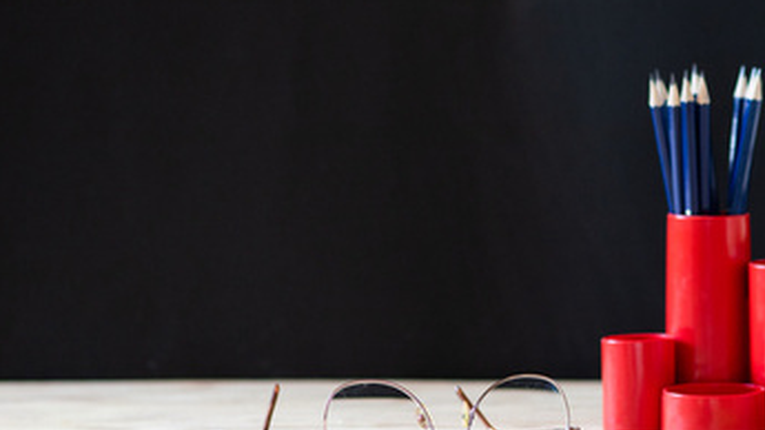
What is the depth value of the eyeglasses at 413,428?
approximately 1.28 m
